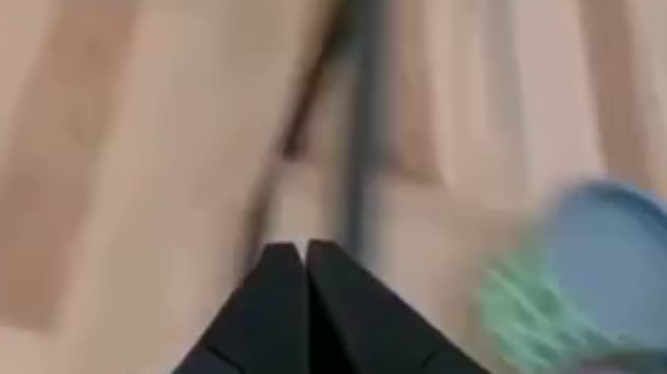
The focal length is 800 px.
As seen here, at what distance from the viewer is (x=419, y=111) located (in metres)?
0.44

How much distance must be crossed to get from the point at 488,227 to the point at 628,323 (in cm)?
8.3

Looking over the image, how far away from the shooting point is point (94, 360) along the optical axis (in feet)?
1.06

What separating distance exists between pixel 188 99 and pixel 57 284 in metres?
0.12

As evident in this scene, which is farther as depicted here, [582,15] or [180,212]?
[582,15]

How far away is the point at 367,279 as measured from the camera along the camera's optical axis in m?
0.09

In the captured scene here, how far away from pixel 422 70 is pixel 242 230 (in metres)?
0.15

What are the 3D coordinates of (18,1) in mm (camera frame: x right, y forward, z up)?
(-172, 410, 101)

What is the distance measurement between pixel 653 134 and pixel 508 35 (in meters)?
0.10

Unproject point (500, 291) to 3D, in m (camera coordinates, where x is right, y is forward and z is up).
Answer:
(0.064, 0.329, -0.041)

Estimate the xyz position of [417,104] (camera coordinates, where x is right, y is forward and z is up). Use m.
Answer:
(0.044, 0.446, 0.046)

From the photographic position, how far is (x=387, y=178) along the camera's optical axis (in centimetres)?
41.3

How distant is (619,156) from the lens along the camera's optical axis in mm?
464

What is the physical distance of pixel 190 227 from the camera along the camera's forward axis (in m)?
0.37

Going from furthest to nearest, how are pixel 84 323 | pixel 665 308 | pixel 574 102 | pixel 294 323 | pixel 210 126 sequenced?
pixel 574 102, pixel 210 126, pixel 84 323, pixel 665 308, pixel 294 323

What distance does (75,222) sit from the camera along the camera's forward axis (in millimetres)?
354

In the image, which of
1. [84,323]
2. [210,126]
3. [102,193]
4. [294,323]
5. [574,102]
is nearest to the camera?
[294,323]

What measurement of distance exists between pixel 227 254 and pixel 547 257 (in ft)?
0.47

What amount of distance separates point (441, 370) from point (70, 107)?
1.140 ft

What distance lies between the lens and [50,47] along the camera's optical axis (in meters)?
0.40

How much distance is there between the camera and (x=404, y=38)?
471 mm

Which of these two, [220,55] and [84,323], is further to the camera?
[220,55]

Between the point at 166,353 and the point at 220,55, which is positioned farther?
the point at 220,55
